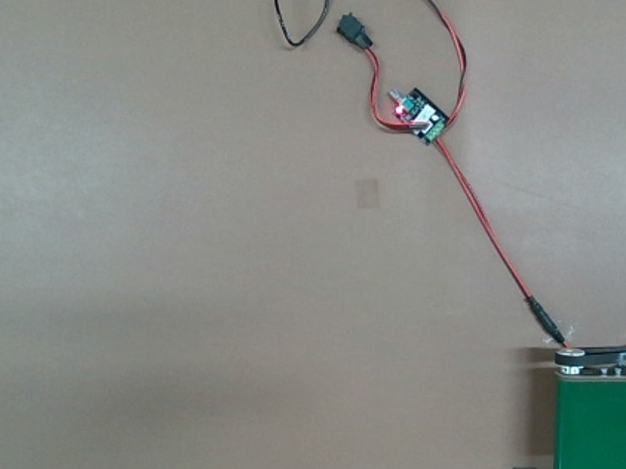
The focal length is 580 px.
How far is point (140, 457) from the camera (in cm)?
60.1
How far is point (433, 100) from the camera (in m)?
0.588
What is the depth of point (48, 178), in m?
0.578
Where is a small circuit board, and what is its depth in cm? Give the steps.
Pixel: (414, 107)
Endpoints: (394, 89), (439, 134)
Apparent size = √((439 − 394)² + (134 − 89)²) = 64 px
Actual size ≈ 6.6 cm
Depth = focal length × actual size ÷ apparent size = 580 × 6.6 ÷ 64 = 59.8 cm
